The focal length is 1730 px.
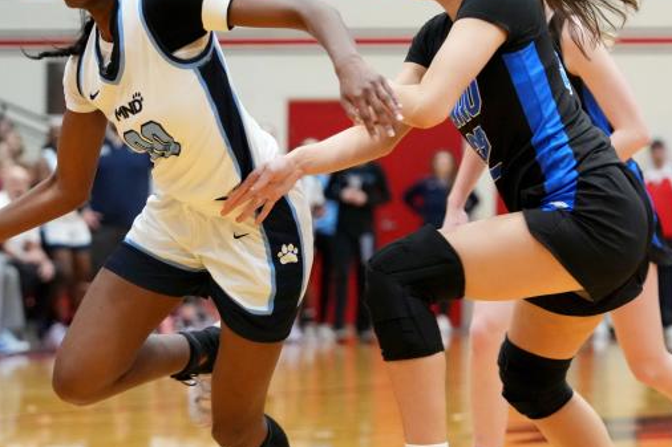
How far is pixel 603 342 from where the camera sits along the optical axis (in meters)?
17.5

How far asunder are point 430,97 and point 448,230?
1.61 feet

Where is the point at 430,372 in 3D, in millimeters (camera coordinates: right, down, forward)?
(258, 404, 4708)

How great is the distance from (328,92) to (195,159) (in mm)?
14972

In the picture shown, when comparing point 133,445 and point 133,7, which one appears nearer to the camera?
point 133,7

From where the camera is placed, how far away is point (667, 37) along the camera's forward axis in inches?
750

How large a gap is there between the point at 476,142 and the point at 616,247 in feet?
1.69

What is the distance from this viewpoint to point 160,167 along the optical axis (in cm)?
501

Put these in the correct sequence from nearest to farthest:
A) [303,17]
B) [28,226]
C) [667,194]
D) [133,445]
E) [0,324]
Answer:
[303,17] < [28,226] < [133,445] < [0,324] < [667,194]

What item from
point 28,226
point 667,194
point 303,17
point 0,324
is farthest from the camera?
point 667,194

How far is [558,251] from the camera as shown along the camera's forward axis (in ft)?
15.1

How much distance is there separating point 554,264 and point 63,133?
62.4 inches

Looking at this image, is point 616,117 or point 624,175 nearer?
point 624,175

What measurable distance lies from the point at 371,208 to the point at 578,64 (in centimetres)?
1171

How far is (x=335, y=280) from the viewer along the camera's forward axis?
17667mm

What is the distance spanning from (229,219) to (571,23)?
49.8 inches

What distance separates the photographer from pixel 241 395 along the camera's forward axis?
5.08 metres

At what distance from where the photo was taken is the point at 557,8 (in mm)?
5066

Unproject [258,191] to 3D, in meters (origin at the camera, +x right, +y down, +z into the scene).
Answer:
(-0.20, -0.08, 4.43)

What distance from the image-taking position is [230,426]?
510 centimetres

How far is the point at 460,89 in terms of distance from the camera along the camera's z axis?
4511mm

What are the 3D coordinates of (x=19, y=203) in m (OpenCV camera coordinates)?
(-0.96, -0.06, 5.26)

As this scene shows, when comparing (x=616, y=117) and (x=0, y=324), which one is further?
(x=0, y=324)
